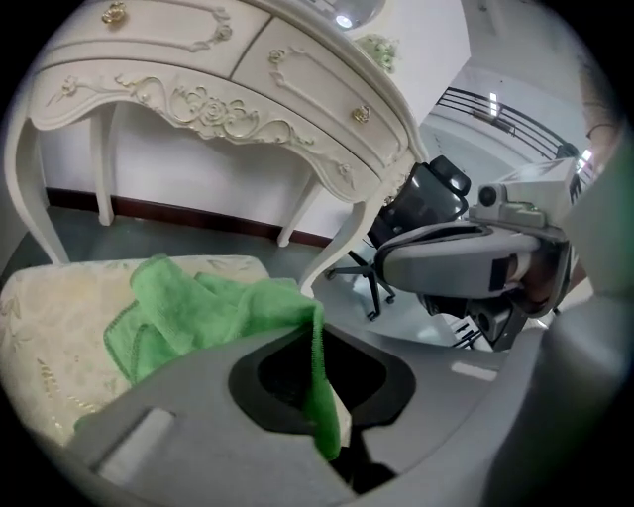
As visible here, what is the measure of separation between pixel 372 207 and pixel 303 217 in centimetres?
55.3

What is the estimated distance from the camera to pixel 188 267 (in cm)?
12.7

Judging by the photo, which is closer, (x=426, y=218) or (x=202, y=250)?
(x=202, y=250)

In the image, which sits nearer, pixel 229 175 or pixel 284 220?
pixel 229 175

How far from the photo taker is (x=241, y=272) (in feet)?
0.54

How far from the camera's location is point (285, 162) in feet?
2.09

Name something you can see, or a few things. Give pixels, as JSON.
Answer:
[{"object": "cloth", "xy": [198, 306]}]

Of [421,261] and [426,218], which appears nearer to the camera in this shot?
[421,261]

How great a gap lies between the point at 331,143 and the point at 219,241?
27.74 inches

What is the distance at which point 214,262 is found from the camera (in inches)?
5.83

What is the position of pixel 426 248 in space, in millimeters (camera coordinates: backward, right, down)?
(-69, 59, -1)

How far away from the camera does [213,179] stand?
0.55 metres

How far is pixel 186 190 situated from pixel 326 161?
2.157 ft

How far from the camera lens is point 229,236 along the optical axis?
74.4 centimetres

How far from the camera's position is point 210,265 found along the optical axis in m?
0.14

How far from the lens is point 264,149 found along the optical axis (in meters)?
0.55

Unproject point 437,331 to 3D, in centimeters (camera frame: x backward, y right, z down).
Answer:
(-133.5, 142.3, 95.7)

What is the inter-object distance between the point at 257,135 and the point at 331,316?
2.680 feet
